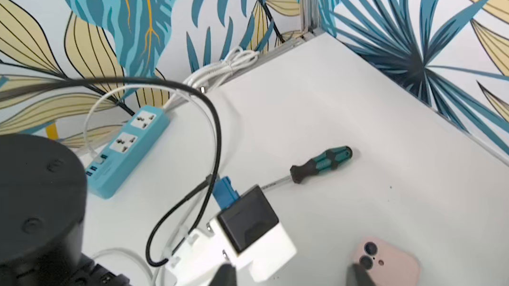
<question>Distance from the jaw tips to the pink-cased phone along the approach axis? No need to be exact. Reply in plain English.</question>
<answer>Around 21 centimeters to go.</answer>
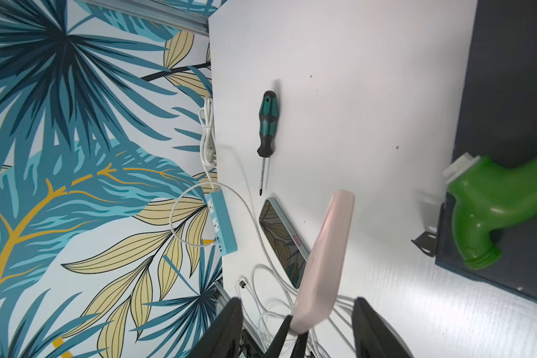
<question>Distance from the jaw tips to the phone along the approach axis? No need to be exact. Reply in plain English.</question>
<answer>Around 21 centimeters to go.</answer>
